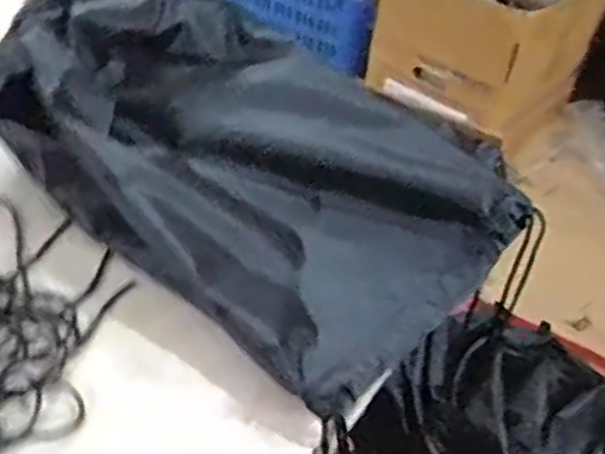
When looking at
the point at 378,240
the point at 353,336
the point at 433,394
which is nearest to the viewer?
the point at 353,336

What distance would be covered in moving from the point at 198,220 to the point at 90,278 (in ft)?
0.304

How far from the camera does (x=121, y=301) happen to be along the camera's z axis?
58.7 centimetres

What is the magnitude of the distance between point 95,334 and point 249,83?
0.854 ft

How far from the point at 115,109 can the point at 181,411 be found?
0.293m

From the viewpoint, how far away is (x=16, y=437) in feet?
1.665

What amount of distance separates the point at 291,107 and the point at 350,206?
4.25 inches

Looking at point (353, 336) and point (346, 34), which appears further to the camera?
point (346, 34)

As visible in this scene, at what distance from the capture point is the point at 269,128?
68.2 centimetres

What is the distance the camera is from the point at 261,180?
65.1 centimetres

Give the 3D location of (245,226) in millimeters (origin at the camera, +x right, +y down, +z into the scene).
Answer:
(-43, 0, 610)

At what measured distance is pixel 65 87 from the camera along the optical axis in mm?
612

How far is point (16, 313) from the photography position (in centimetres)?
57.9

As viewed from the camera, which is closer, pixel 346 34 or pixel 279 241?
pixel 279 241

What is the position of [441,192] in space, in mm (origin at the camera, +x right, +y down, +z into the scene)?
(107, -26, 605)

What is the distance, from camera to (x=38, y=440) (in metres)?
0.508

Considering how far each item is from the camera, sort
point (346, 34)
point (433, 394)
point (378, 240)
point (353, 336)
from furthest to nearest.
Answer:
1. point (346, 34)
2. point (433, 394)
3. point (378, 240)
4. point (353, 336)

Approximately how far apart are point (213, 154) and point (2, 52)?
19.9 cm

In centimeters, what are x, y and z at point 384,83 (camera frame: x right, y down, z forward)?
(16.8, -29.2, 162.6)

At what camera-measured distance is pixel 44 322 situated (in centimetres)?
57.2

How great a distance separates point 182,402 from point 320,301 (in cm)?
12.2

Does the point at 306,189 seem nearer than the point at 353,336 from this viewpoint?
No

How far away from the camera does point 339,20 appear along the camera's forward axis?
5.307 feet
